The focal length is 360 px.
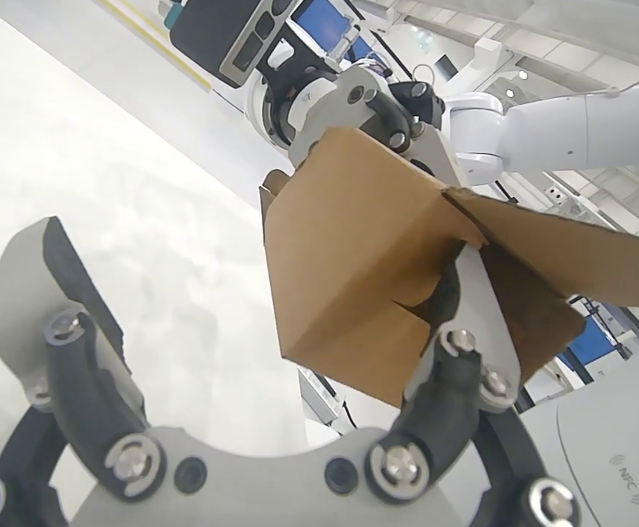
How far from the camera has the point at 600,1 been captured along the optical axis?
403.7 centimetres

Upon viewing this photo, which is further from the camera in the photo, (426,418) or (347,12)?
(347,12)

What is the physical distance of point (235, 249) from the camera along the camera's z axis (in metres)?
0.511

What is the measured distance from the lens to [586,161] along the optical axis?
1.393 feet

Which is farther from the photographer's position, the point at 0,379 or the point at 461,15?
the point at 461,15

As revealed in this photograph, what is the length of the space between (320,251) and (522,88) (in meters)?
6.543

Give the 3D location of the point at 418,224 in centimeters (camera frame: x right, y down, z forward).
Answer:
(2.9, -1.2, 10.8)

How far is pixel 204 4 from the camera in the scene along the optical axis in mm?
134

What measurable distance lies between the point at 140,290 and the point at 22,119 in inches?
8.99

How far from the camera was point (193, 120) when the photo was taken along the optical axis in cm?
215.7

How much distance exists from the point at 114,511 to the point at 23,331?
4.6 cm

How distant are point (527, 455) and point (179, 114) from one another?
2.384 meters

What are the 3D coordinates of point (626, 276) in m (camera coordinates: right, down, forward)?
(0.077, 0.003, 0.096)

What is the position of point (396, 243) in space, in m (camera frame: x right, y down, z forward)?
(0.023, -0.006, 0.110)

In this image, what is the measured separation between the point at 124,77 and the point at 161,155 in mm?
1812

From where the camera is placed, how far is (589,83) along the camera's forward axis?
14.989 feet

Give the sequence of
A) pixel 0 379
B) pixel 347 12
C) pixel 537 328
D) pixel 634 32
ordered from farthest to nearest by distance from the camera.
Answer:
pixel 634 32
pixel 347 12
pixel 0 379
pixel 537 328

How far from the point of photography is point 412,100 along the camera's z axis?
0.182 m

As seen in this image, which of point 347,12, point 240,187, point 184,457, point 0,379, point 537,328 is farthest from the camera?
point 347,12

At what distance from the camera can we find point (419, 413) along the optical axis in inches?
2.93

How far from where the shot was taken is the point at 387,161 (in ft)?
0.431

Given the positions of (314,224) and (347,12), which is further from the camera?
(347,12)

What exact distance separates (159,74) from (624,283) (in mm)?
2665
